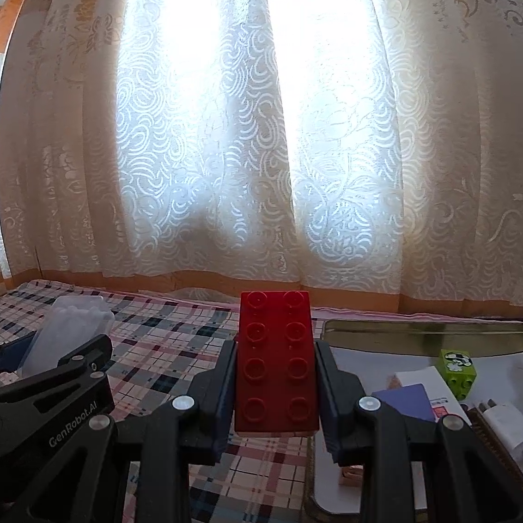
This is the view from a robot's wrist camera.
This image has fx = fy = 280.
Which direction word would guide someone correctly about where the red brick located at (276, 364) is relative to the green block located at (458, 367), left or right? Left.
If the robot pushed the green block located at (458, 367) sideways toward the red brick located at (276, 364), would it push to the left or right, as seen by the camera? Left.
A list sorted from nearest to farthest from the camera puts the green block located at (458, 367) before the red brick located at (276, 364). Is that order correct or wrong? Wrong.
